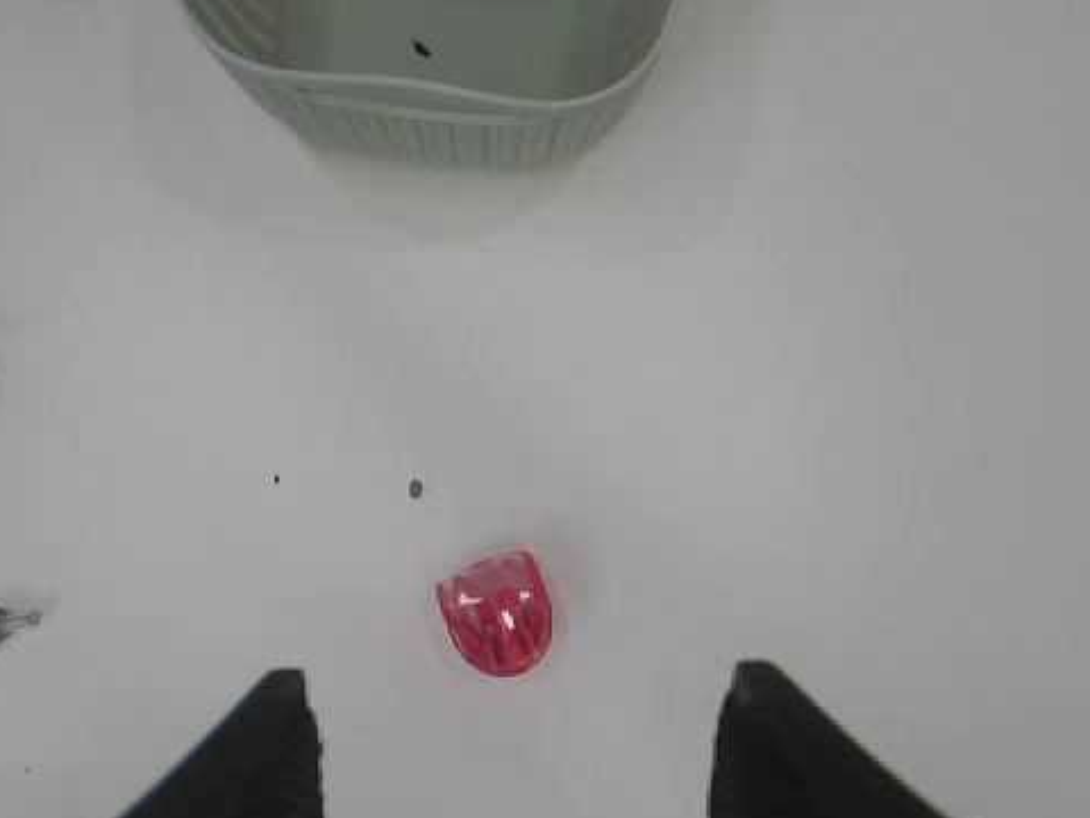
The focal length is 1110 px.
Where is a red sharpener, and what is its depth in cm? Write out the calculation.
Location: (496, 612)
Edge pixels: (479, 562), (524, 674)
Apparent span = √((524 − 479)² + (674 − 562)²) = 121 px
True span ≈ 4.1 cm
Distance from the camera = focal length × true span ÷ apparent span = 1110 × 4.1 ÷ 121 = 37.6 cm
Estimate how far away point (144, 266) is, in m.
0.408
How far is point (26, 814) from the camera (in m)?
0.390
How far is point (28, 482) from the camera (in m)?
0.401
